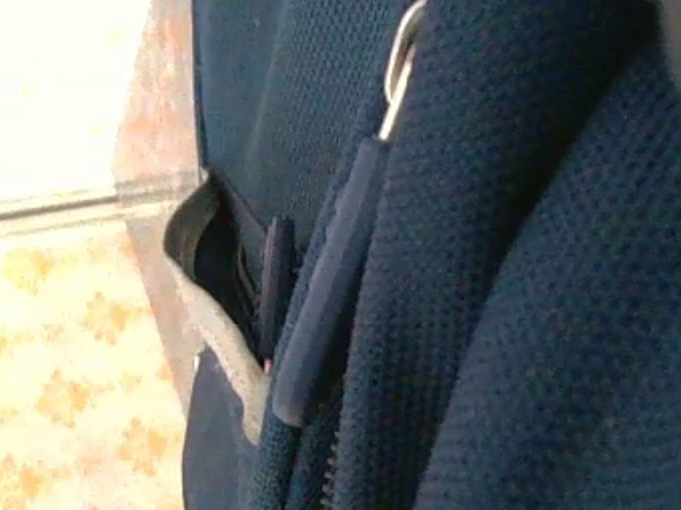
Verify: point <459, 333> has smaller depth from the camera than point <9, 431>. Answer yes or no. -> yes
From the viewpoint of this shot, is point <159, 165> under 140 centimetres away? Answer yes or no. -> yes
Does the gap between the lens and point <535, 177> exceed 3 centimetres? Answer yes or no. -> yes
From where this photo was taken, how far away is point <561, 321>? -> About 5.9 centimetres.
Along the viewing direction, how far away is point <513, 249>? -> Depth: 6.4 centimetres.
